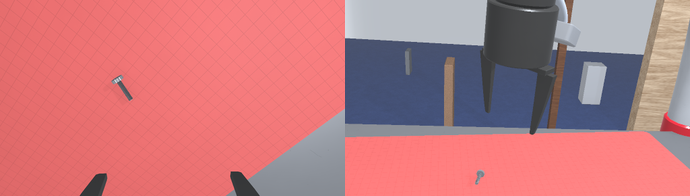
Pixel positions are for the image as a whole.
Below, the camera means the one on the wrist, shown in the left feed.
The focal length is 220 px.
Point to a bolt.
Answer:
(122, 86)

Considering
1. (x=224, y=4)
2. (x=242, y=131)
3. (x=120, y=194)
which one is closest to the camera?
(x=224, y=4)

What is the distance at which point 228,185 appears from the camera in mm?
268

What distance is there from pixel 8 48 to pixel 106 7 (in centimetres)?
10.7

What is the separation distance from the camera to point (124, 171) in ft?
0.873

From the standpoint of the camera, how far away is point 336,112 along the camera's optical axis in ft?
0.740

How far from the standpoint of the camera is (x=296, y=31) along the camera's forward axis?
0.196m

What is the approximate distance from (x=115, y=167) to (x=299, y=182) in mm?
225

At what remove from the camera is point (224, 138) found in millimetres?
243

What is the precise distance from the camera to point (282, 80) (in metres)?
0.215

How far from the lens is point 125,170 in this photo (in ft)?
0.871

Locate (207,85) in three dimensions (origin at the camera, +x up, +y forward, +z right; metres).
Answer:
(0.013, 0.219, 0.035)

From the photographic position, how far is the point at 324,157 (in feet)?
0.813

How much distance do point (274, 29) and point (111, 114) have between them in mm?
183

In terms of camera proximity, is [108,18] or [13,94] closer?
[108,18]

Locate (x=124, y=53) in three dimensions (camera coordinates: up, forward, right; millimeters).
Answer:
(44, 210, -46)

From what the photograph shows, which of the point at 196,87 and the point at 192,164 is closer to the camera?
the point at 196,87

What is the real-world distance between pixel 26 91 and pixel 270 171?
0.950 feet
